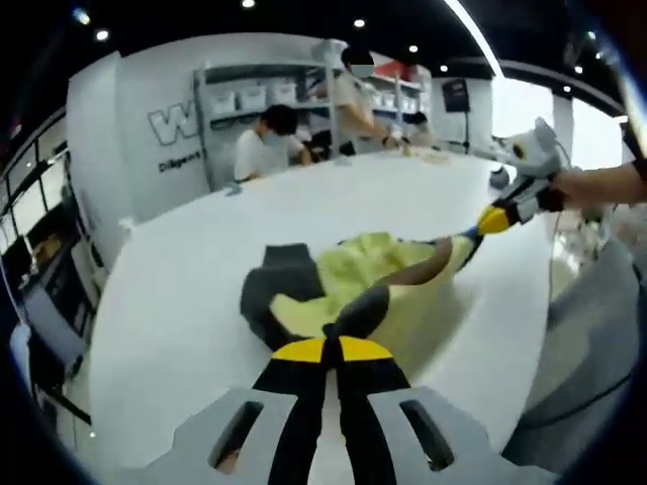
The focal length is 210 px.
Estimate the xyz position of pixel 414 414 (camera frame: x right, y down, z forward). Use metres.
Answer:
(0.027, 0.054, 0.048)

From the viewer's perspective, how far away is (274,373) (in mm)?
71

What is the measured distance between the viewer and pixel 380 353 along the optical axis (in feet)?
0.288

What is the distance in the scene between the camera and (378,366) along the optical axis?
0.078m

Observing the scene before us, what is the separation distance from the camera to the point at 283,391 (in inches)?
2.38

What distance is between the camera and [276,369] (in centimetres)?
7.4

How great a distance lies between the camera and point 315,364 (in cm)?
8.1

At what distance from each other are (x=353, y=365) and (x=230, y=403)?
0.169 ft

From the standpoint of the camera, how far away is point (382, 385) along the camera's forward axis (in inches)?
2.52

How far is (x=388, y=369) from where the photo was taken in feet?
0.243

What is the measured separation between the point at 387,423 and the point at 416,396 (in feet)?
0.052

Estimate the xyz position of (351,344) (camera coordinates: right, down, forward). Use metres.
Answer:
(0.011, 0.050, 0.099)

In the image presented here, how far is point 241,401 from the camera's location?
0.050 meters

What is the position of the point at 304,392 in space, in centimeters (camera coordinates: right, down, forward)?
(-0.8, 5.2, 6.2)

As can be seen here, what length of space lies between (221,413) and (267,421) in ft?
0.048
